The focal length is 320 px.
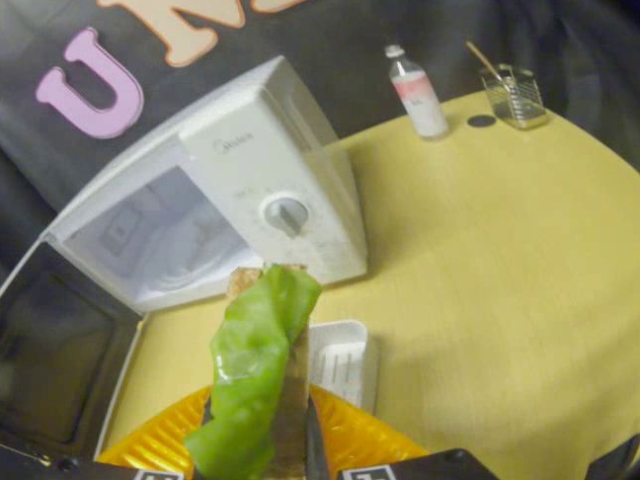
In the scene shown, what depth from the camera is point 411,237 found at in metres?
0.371

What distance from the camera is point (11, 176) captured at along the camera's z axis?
0.605 meters

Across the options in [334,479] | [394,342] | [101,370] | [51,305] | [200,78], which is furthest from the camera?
[200,78]

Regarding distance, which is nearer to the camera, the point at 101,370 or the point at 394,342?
the point at 394,342

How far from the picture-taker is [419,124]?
0.481 metres

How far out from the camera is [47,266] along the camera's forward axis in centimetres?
32.7

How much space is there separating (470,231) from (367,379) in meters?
0.214

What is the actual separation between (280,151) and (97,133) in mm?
656

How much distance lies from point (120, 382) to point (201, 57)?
2.243 feet

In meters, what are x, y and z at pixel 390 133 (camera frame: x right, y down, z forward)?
(0.144, -0.230, 0.574)

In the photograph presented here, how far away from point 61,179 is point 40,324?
65.2cm

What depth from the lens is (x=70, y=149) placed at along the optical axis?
624 millimetres

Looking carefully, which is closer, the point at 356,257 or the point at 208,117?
the point at 208,117

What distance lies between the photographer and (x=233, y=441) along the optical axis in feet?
0.250

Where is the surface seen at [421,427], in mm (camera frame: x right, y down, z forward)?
(92, 168, 208)

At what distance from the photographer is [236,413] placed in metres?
0.084

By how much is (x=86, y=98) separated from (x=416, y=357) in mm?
841

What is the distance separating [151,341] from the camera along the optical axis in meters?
0.432

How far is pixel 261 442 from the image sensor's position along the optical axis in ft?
0.270

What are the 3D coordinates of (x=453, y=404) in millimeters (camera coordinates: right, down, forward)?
(118, 147, 212)

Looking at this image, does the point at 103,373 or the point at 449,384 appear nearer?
the point at 449,384

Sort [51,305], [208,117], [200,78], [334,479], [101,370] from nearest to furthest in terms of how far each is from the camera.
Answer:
[334,479]
[208,117]
[51,305]
[101,370]
[200,78]

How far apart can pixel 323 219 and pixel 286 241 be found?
0.047 m
